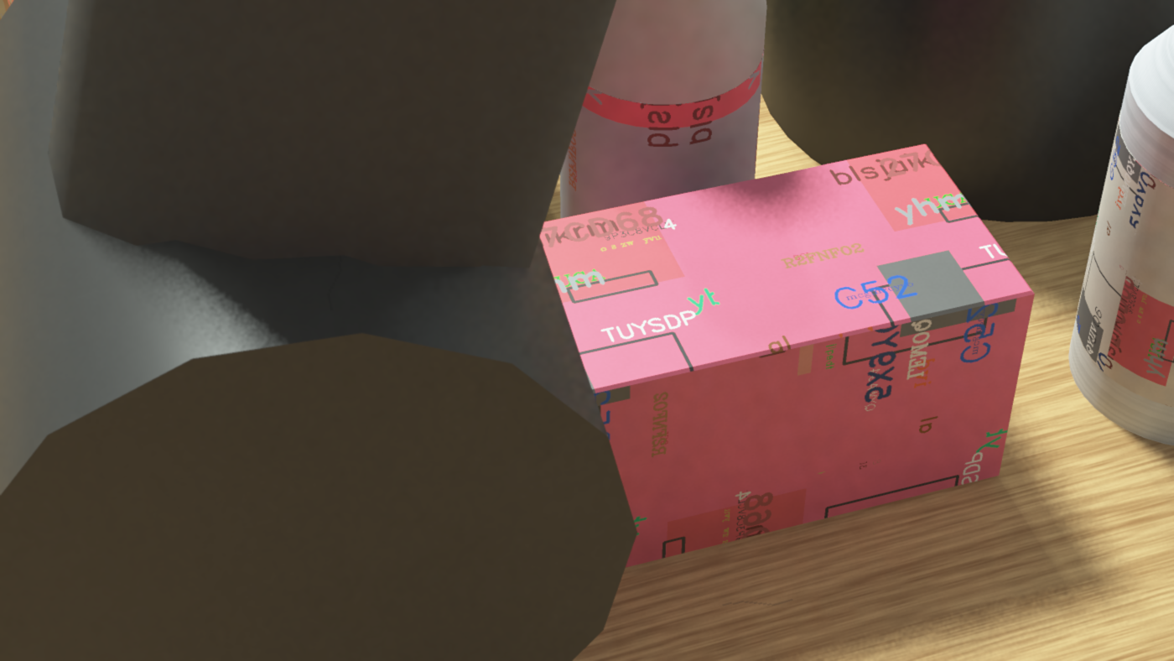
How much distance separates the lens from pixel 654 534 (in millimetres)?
563

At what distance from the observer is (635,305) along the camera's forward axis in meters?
0.542

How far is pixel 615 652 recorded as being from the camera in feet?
1.796

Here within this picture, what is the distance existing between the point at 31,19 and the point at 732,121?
267mm

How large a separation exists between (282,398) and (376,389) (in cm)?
1.4

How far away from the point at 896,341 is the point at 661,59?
0.337 feet

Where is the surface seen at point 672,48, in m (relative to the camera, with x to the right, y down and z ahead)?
(0.023, -0.078, 0.570)

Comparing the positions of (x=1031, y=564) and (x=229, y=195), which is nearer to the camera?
(x=229, y=195)

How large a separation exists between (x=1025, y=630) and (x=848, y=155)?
0.642 feet

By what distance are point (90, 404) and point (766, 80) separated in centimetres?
45.9

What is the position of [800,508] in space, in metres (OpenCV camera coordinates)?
(0.059, 0.050, 0.575)

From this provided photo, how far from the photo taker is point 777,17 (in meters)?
0.692

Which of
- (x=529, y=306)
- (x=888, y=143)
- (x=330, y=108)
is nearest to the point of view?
(x=330, y=108)

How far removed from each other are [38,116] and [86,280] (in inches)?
1.88

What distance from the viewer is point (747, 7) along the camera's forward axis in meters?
0.580

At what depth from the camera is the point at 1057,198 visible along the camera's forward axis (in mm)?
673

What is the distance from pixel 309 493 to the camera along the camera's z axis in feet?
1.027

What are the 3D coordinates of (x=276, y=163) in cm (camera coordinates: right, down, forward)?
(-4.4, -2.4, 29.5)

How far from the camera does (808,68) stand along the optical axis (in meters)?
0.683

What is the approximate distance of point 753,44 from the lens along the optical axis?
0.584 metres

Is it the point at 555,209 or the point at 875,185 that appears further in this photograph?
the point at 555,209

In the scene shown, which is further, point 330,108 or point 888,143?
point 888,143

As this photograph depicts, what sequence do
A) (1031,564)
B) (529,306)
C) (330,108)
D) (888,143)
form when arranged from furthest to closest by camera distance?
(888,143), (1031,564), (529,306), (330,108)
